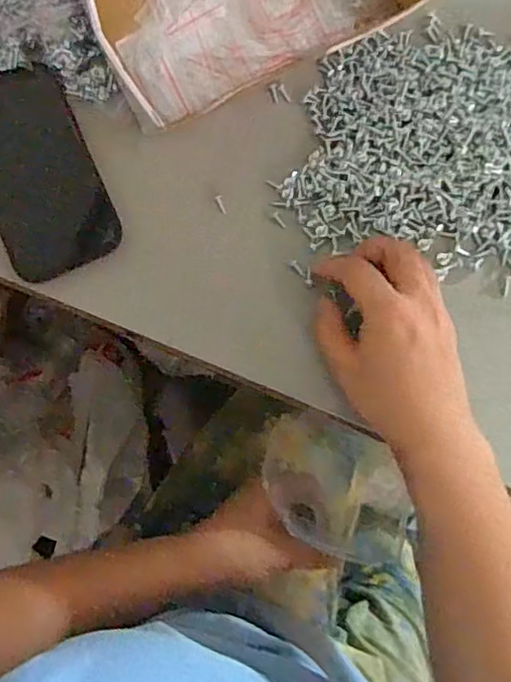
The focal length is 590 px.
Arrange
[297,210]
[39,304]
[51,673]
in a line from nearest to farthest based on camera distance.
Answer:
[51,673], [297,210], [39,304]

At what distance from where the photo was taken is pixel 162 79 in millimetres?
406

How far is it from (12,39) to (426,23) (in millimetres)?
327

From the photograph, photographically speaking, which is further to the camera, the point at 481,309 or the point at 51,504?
the point at 51,504

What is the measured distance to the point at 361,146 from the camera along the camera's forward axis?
0.427 metres

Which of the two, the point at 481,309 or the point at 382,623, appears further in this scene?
the point at 382,623

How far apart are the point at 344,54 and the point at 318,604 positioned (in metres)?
0.490

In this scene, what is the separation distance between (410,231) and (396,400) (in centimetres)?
13.4

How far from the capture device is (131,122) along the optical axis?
0.418 meters

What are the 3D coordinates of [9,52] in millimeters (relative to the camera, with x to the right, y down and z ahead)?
(-188, -223, 397)

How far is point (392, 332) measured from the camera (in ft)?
1.205

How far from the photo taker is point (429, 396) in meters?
0.368

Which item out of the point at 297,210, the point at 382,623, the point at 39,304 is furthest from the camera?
the point at 39,304

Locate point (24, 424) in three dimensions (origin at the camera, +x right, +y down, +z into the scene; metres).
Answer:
(-0.312, 0.102, 0.777)

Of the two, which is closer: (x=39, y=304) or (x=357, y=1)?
(x=357, y=1)

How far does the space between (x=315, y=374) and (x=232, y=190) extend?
143mm

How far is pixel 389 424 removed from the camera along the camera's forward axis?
38.0 cm

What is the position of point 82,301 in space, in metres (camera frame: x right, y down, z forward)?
(-0.122, -0.031, 0.399)

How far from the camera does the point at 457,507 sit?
1.227 feet

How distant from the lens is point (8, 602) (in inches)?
16.56

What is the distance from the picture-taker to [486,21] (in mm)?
465

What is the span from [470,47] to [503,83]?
0.040 meters

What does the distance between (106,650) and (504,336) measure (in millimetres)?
321
